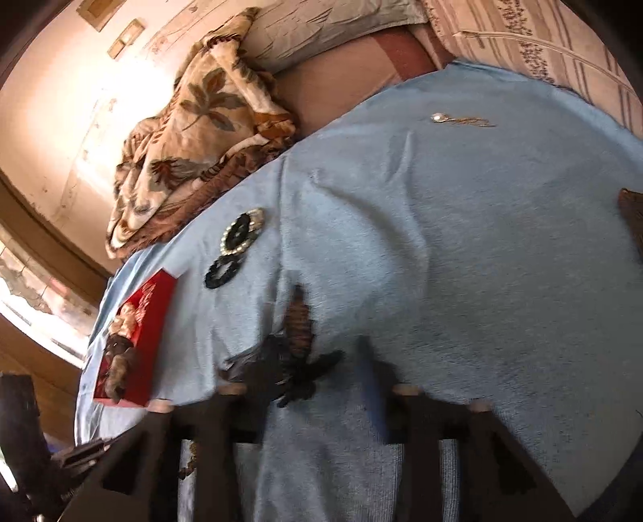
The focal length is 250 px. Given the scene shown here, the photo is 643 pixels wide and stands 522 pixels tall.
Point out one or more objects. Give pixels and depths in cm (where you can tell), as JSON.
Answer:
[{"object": "clip", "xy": [287, 370]}, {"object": "tray", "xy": [161, 317], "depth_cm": 33.1}, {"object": "small necklace", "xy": [462, 119]}]

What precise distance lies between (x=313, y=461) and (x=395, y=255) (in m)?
0.147

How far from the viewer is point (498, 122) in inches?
6.95

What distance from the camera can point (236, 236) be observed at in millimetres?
326

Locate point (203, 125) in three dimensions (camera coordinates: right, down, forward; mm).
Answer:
(-233, -311, 395)

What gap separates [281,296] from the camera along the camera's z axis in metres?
0.218

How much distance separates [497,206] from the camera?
138 millimetres

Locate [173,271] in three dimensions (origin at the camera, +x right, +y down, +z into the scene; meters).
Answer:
(-0.281, -0.011, 0.423)

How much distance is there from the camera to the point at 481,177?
0.159 meters

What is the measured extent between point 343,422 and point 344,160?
11.30 inches

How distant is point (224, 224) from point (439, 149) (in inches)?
13.22

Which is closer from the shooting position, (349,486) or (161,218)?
(349,486)

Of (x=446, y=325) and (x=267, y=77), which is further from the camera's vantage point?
(x=267, y=77)

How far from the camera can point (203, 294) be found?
0.304 metres

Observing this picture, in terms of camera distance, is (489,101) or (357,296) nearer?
(357,296)

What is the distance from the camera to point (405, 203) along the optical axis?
19.1cm

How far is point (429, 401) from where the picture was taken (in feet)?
0.235

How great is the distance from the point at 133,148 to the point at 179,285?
27.22 inches
